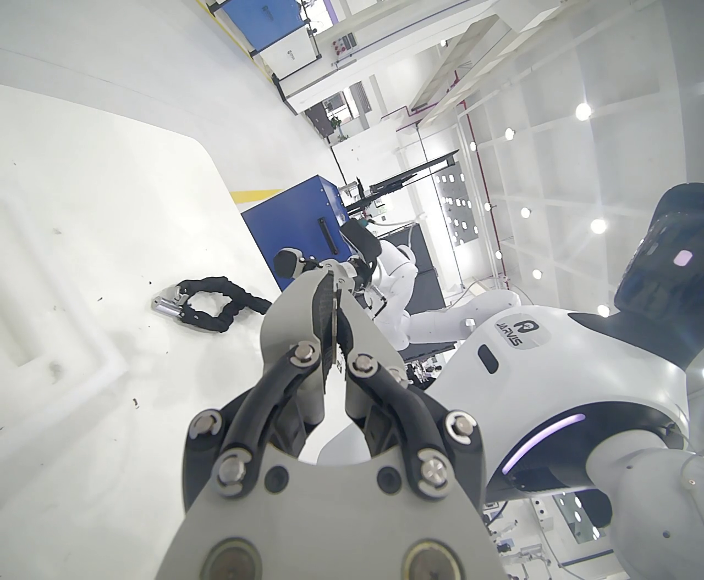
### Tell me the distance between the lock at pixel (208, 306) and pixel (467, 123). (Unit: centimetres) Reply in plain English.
Straight-line distance, the lock at pixel (208, 306) to pixel (467, 123): 779 centimetres.

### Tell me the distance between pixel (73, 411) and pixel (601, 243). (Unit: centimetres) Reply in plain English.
Straight-line distance, pixel (73, 411) to pixel (601, 243): 600 centimetres.

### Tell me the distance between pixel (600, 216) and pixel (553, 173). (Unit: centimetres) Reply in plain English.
Straight-line distance, pixel (600, 216) to pixel (553, 173): 113 centimetres.

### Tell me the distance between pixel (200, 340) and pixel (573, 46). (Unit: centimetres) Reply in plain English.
Straight-line distance, pixel (200, 340) to pixel (573, 46): 580 centimetres.

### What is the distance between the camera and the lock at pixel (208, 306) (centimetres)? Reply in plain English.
From where the picture was taken, the lock at pixel (208, 306) is about 46 centimetres away.

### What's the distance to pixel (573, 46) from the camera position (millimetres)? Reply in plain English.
The distance from the camera to pixel (573, 46) is 3243 millimetres.

